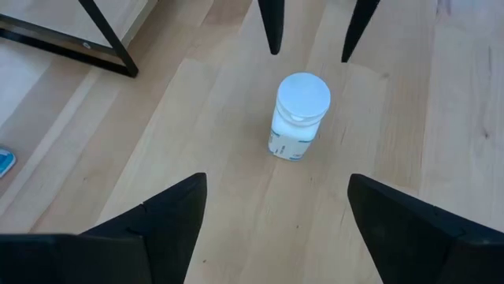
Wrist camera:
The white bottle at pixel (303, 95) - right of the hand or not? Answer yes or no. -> Yes.
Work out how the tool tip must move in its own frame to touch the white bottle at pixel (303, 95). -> Right: 2.6 cm; up: 2.5 cm; forward: 9.1 cm.
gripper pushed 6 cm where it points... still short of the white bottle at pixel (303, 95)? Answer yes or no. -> Yes.
